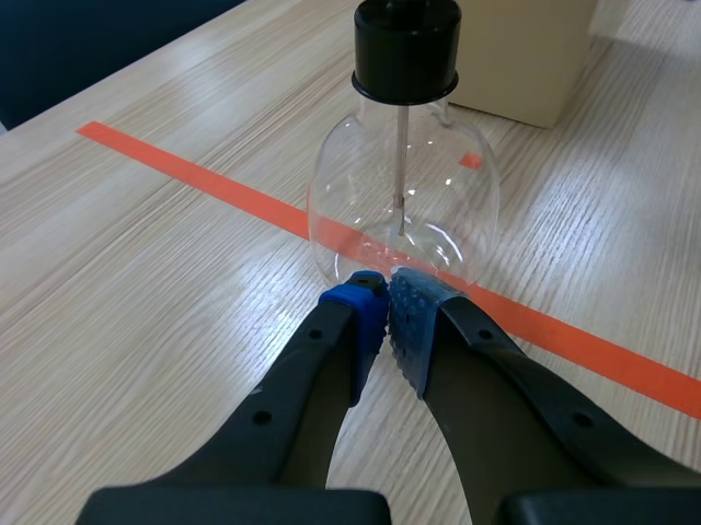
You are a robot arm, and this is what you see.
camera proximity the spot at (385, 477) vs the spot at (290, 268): the spot at (385, 477)
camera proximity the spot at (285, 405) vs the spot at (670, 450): the spot at (285, 405)
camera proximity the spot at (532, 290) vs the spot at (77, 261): the spot at (532, 290)
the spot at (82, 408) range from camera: 21.2 cm
